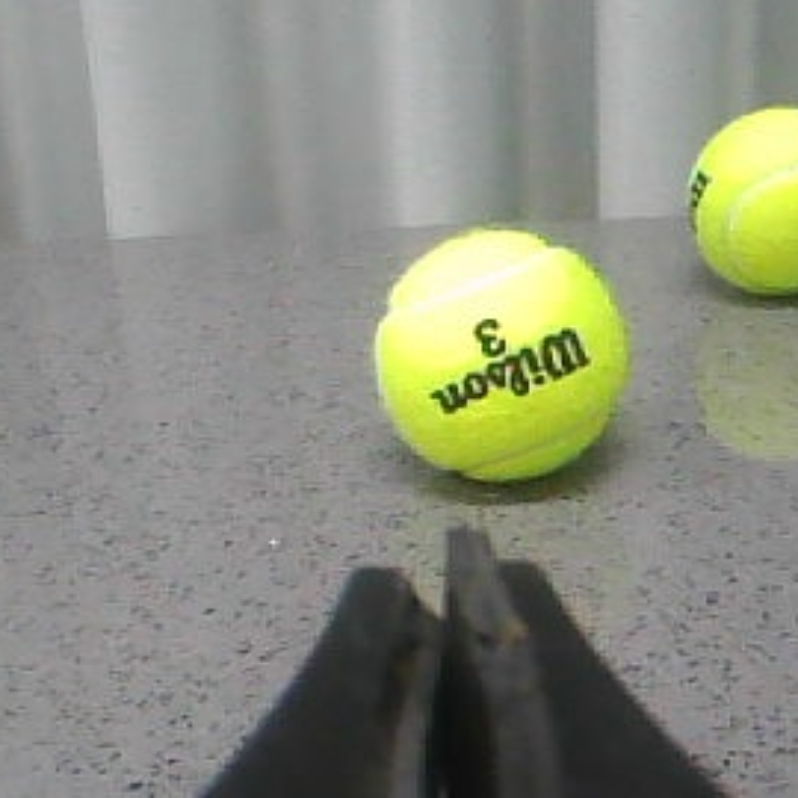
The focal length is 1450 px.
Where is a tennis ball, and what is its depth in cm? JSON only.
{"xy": [503, 359], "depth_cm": 36.3}
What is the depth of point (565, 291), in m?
0.38
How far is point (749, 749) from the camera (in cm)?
27.6
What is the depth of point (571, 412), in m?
0.37
